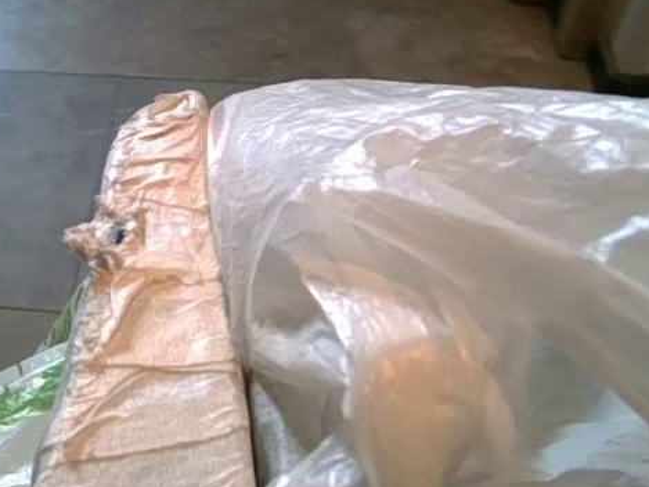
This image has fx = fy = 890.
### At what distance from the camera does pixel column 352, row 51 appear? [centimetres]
118.7 centimetres

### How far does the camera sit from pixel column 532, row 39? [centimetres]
124.0 centimetres

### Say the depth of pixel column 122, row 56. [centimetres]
113.4 centimetres

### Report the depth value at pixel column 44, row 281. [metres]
0.892 metres

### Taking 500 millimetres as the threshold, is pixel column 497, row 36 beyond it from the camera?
yes

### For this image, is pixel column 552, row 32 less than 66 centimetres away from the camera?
no

